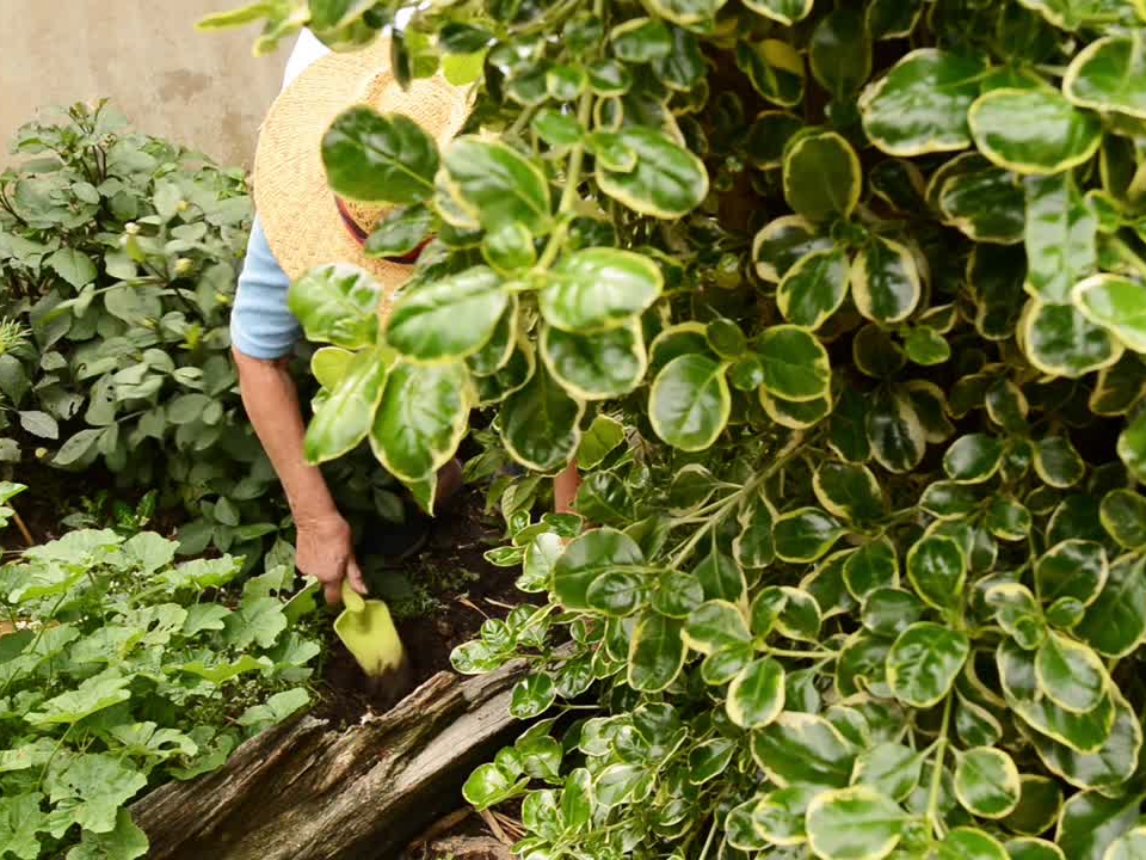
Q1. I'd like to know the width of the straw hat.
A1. 1.0 feet

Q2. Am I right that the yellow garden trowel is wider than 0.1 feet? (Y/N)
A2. Y

